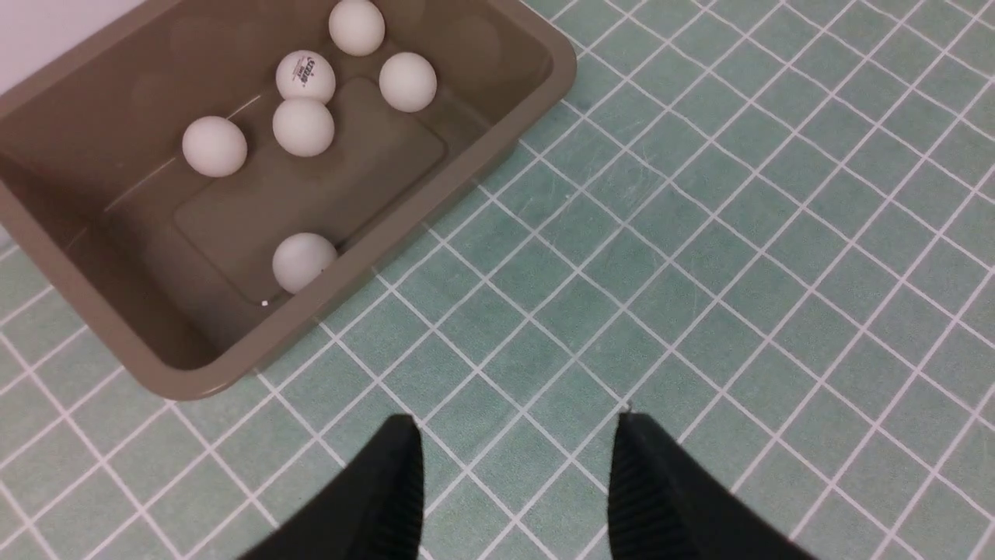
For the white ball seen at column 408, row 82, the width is 0.039 m.
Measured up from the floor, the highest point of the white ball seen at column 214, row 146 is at 0.043 m.
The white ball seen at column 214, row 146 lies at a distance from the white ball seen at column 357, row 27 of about 0.130 m.
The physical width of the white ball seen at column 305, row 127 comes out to 0.039 m.
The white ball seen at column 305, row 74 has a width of 0.038 m.
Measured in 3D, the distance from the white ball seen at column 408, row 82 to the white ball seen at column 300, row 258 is 0.144 m.
